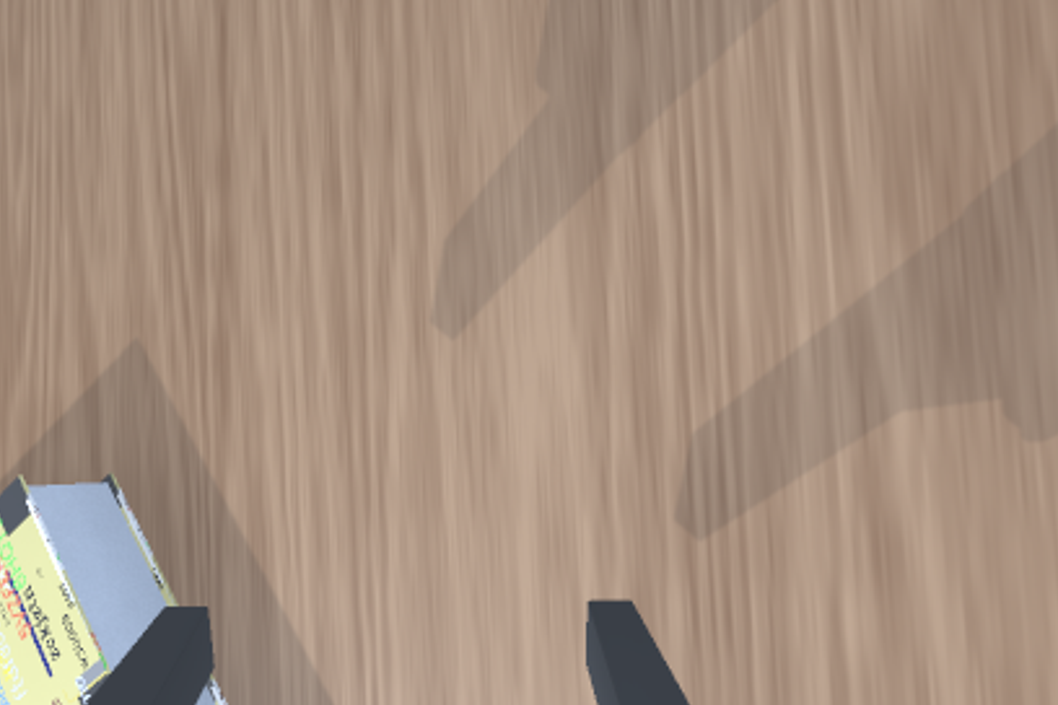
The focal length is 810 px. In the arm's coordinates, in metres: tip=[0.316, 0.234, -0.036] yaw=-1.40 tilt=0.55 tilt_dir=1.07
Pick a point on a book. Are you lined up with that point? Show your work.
Book: pixel (11, 677)
Going straight down, the gripper lands at: (482, 600)
Error right in the picture ≈ -0.102 m
Error up in the picture ≈ -0.019 m
Picture right, in the arm's axes = (cos(yaw), sin(yaw)) = (cos(-1.40), sin(-1.40)) = (0.170, -0.985)
Picture up, in the arm's axes = (-sin(yaw), cos(yaw)) = (0.985, 0.170)
Move = error right · picture right + error up · picture up = -0.102 · (0.170, -0.985) + (-0.019) · (0.985, 0.170) = (-0.036, 0.097) m
New position = tip + move = (0.316, 0.234) + (-0.036, 0.097) = (0.280, 0.331) m
Length of the move = √((-0.036)² + 0.097²) = 0.103 m
Lined up (within 0.02 m)? 0.103 ≥ 0.02, so no
